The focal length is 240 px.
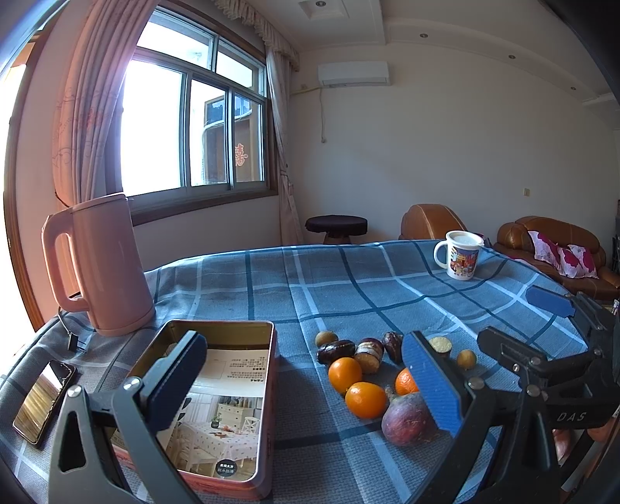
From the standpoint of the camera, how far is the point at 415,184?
2213 mm

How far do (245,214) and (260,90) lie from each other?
4.692 ft

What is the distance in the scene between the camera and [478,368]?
218 mm

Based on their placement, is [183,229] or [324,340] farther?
[183,229]

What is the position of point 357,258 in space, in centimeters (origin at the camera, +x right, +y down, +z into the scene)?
(12.0, -1.6, 51.9)

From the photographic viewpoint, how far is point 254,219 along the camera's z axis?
2.06m

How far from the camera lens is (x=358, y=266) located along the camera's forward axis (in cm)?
50.6

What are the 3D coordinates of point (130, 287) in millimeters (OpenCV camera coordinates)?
(-293, 37, 323)

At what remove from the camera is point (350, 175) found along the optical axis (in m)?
2.41

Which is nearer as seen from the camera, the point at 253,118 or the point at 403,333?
the point at 403,333

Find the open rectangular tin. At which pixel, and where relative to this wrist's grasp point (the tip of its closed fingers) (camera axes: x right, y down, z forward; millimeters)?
(267,406), offset (-28, 80, 37)

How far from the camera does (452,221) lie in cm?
126.9

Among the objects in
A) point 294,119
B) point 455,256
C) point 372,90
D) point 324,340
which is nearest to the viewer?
point 324,340

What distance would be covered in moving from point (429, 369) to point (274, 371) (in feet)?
0.58

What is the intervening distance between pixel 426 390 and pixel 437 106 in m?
2.83

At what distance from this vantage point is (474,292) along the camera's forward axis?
406mm

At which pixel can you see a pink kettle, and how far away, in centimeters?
(104, 267), 27.9 centimeters

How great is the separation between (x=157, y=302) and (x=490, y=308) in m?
0.65

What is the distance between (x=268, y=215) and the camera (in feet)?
7.55
